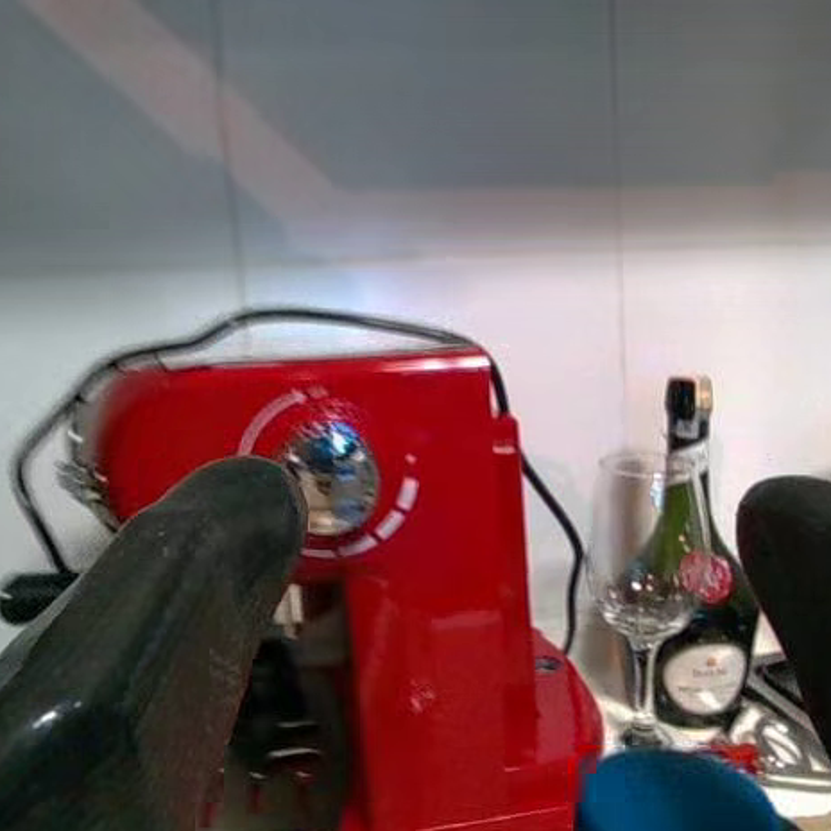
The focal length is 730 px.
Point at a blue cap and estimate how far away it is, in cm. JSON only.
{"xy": [658, 805], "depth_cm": 10.9}
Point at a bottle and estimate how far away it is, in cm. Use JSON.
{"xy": [701, 663], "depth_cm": 48.7}
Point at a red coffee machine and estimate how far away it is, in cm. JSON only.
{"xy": [439, 735], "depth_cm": 34.8}
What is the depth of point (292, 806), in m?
0.39
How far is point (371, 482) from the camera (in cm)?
31.3
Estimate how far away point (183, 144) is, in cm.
48.3
